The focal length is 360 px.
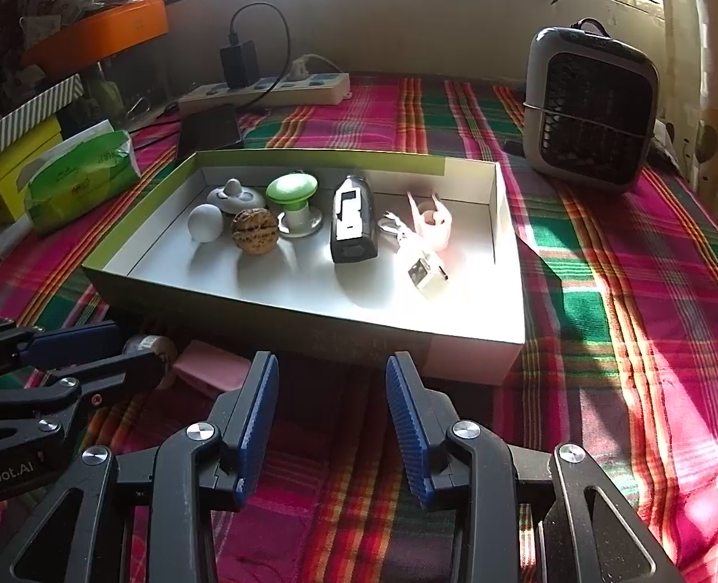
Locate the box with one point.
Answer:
[308, 312]

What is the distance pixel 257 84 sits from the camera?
1.421 ft

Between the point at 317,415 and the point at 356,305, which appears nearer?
the point at 317,415

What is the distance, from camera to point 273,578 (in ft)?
0.344

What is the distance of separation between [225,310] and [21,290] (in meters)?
0.244

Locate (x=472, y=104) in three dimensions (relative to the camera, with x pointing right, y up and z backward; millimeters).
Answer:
(151, 238, -408)

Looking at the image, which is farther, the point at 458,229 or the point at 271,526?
the point at 458,229

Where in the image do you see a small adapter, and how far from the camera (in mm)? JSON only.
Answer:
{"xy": [426, 274], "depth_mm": 194}

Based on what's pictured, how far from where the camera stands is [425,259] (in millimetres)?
201

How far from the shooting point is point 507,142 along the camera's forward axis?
31.3cm

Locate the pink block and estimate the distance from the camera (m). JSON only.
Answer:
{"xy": [214, 368], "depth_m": 0.147}

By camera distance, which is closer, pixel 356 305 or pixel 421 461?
pixel 421 461

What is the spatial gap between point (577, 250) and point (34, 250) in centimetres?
48.0

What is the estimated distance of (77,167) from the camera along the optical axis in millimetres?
277

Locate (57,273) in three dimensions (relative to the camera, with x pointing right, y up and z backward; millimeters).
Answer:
(-255, 12, -229)

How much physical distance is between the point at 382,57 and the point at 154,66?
0.415 m

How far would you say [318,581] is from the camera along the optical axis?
0.342 feet

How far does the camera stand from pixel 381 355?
15.5cm

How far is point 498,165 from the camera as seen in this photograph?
22.0cm

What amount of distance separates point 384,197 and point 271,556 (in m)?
0.233
